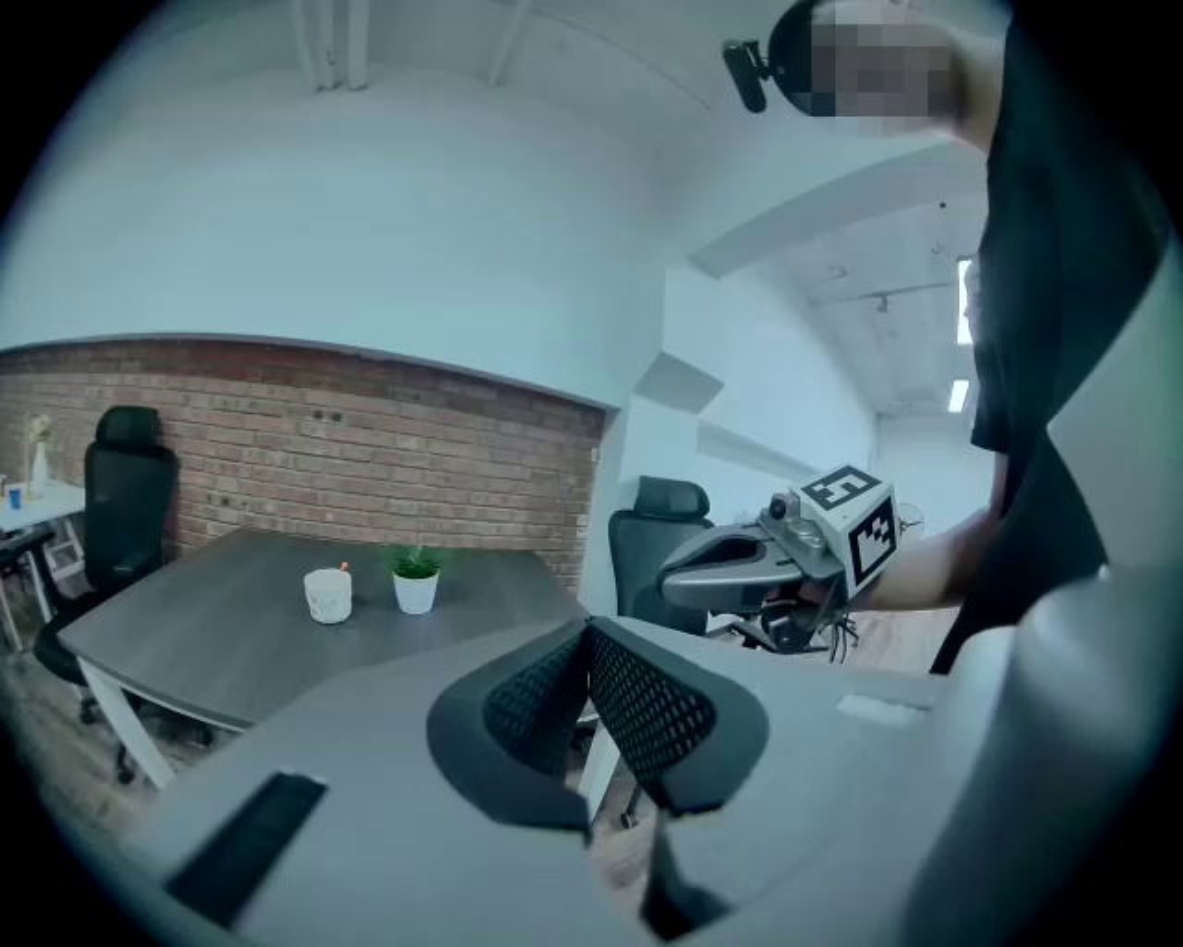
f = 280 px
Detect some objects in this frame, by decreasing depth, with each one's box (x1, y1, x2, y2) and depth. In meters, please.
- black office chair: [608, 475, 713, 827]; 1.047 m
- potted green plant: [383, 546, 445, 614]; 0.557 m
- white vase: [392, 573, 438, 614]; 0.532 m

